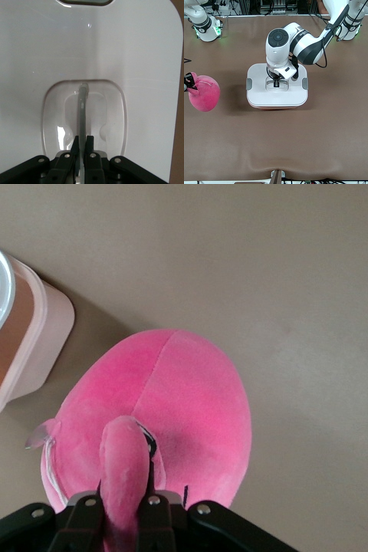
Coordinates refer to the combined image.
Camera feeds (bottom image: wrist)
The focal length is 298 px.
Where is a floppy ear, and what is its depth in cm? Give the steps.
Position in the image: (124, 452)
Endpoints: (101, 484), (146, 484)
Span in the image = 146 − 101 = 45 px
Actual span ≈ 1.9 cm
Distance = focal length × actual span / span in the image = 298 × 1.9 / 45 = 12.6 cm
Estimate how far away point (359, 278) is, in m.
0.409
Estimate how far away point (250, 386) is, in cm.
45.6
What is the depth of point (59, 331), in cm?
46.9
